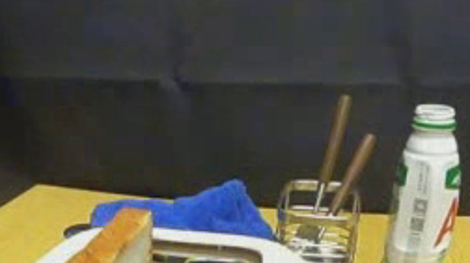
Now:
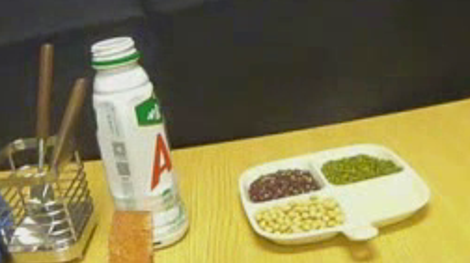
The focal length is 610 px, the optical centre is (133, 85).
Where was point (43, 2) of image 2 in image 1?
[306, 51]
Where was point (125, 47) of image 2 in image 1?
[447, 116]
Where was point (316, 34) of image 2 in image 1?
out of view
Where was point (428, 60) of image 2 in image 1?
out of view
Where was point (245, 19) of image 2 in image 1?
out of view
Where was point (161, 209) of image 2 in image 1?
out of view
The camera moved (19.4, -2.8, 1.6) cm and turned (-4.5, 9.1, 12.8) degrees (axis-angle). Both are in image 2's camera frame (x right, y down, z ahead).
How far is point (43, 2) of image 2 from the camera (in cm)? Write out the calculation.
In image 1: (306, 51)
Lens distortion: too large to triangulate
Estimated depth ≈ 74.5 cm
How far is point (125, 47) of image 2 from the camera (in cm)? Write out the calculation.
In image 1: (447, 116)
Lens distortion: too large to triangulate
Estimated depth ≈ 50.0 cm
